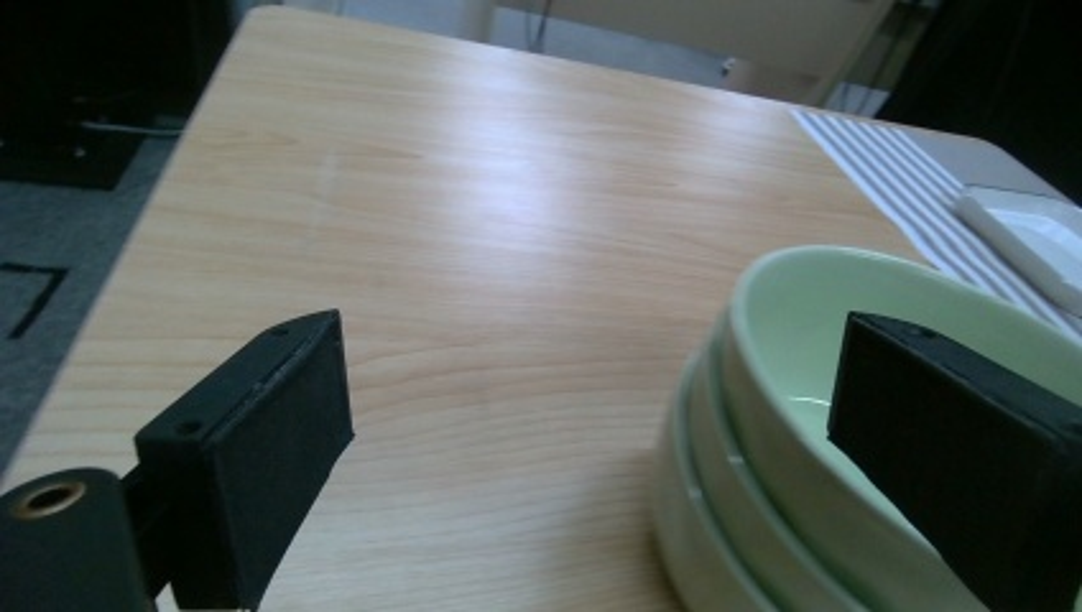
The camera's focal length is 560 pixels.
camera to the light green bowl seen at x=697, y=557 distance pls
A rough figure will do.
Around 16 cm

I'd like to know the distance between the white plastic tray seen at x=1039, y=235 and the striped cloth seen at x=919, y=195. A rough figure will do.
Around 11 cm

